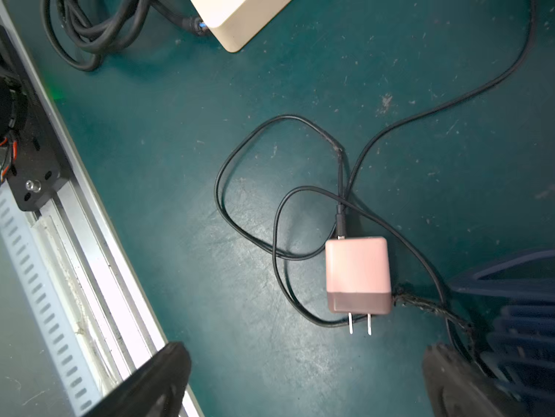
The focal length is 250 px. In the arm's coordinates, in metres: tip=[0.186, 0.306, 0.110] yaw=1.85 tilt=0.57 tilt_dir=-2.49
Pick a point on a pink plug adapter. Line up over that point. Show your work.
Pink plug adapter: at (355, 257)
Going straight down, the gripper lands at: (326, 305)
Gap right in the picture: about 0.020 m
Gap up in the picture: about 0.031 m
Picture right, in the arm's axes = (cos(yaw), sin(yaw)) = (cos(1.85), sin(1.85)) = (-0.276, 0.961)
Picture up, in the arm's axes = (-sin(yaw), cos(yaw)) = (-0.961, -0.276)
Move = gap right * picture right + gap up * picture up = 0.020 * (-0.276, 0.961) + 0.031 * (-0.961, -0.276) = (-0.035, 0.011) m
Target = tip + move = (0.186, 0.306) + (-0.035, 0.011) = (0.151, 0.317) m
Length of the move = sqrt((-0.035)^2 + 0.011^2) = 0.037 m
Lined up already (within 0.02 m)? 0.037 >= 0.02, so no
